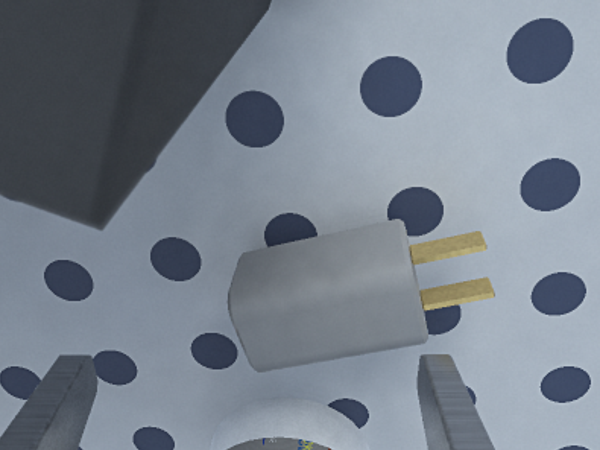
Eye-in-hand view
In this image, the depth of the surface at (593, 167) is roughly 13.4 centimetres.
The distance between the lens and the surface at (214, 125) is 13.6 centimetres.
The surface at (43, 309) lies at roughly 16.5 centimetres from the camera.
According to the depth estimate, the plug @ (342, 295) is 12.5 centimetres from the camera.
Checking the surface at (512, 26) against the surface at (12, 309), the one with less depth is the surface at (512, 26).
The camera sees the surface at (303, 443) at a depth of 16.0 centimetres.
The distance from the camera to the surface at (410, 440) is 17.9 centimetres.
